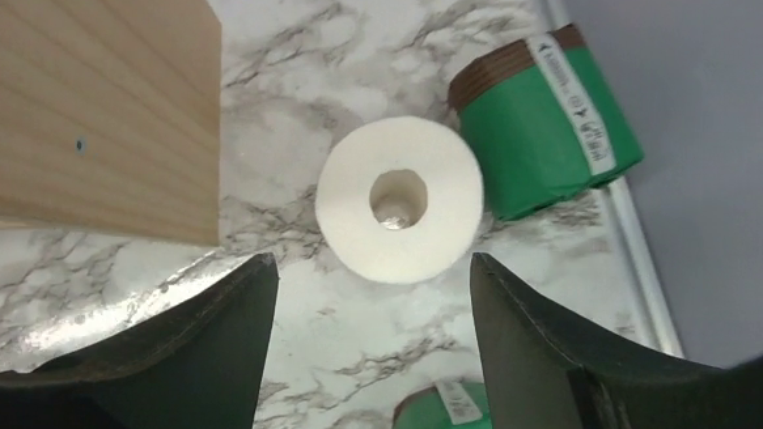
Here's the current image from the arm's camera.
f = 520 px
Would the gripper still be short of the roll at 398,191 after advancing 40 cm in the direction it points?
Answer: Nope
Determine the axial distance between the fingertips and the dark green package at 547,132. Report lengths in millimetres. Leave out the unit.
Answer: 171
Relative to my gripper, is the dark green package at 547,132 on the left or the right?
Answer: right
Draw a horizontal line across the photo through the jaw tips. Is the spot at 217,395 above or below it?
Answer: Below
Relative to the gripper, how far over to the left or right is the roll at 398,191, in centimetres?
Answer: right: 1
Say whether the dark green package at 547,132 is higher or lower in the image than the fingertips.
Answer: Higher
